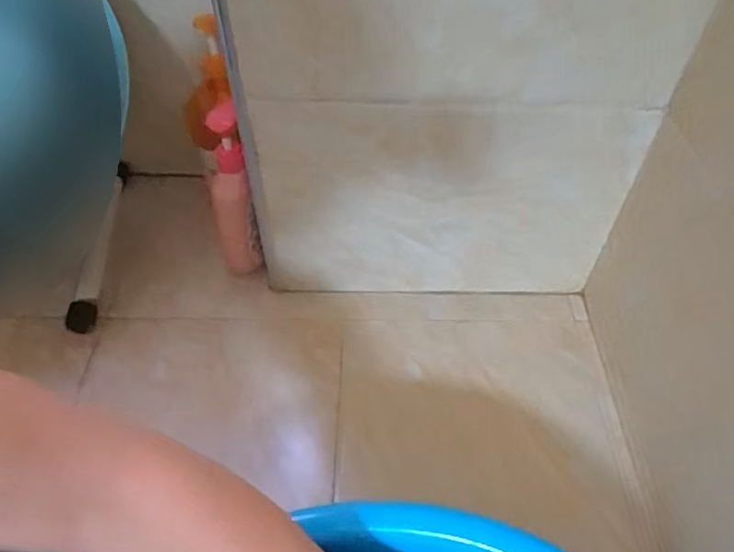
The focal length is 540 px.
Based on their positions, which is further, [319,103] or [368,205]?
[368,205]

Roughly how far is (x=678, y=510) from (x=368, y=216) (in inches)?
16.27

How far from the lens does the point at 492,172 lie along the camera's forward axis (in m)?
0.564

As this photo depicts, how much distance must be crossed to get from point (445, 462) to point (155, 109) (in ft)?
1.965

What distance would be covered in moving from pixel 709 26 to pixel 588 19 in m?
0.099

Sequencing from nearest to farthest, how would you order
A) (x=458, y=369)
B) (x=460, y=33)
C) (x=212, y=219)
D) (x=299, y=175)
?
(x=460, y=33) < (x=299, y=175) < (x=458, y=369) < (x=212, y=219)

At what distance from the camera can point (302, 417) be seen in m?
0.619

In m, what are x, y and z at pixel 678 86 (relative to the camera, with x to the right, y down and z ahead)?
(0.286, -0.174, 0.485)

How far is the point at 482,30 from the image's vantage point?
46.5cm

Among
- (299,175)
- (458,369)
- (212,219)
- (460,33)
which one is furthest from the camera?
(212,219)

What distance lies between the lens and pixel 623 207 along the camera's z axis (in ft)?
1.940

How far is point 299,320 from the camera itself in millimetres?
682

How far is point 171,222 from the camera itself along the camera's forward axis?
32.24 inches

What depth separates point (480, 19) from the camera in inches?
17.80

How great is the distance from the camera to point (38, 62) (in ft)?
1.792

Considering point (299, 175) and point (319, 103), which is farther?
point (299, 175)

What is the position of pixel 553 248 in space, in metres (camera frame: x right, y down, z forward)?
(0.226, -0.033, 0.649)

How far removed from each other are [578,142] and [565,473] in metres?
0.338

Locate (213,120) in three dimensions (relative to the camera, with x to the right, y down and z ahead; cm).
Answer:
(-16.5, -16.8, 59.3)

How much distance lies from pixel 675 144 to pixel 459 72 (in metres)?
0.216

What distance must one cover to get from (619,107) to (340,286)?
1.239ft

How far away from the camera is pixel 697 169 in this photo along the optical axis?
18.60 inches
